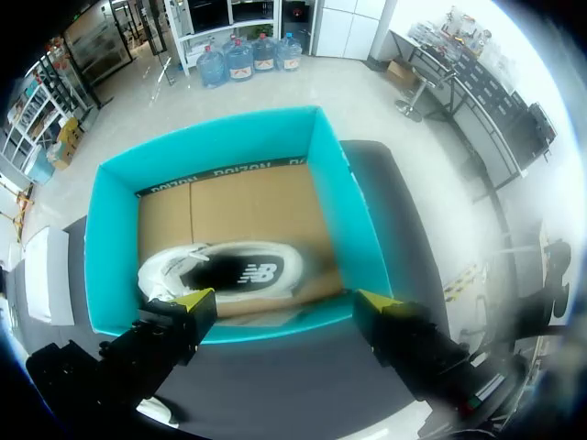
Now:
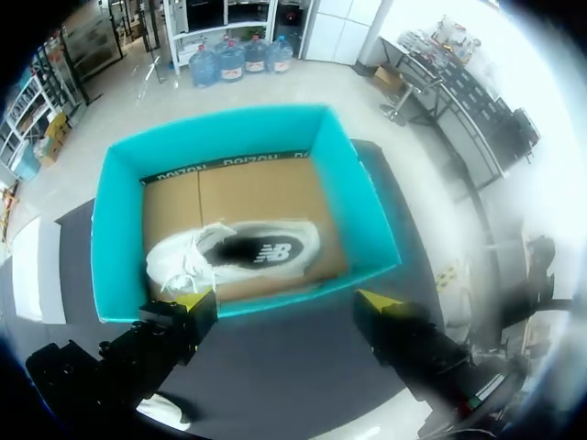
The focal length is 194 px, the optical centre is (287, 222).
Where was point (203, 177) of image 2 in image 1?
[194, 189]
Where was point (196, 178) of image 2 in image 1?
[188, 190]
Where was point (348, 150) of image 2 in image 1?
[340, 158]
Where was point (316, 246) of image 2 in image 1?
[299, 271]
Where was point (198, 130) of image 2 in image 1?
[180, 144]
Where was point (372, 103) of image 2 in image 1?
[386, 99]
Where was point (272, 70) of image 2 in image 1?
[282, 67]
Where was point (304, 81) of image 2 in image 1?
[316, 78]
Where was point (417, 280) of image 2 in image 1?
[424, 299]
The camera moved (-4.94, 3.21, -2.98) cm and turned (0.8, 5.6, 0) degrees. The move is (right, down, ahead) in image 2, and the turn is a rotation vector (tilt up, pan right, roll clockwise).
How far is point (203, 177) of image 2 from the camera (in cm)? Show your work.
In image 1: (194, 189)
Lens distortion: too large to triangulate
Depth by eye ≈ 37.7 cm
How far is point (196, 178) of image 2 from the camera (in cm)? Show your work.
In image 1: (188, 190)
Lens distortion: too large to triangulate
Depth by eye ≈ 37.3 cm
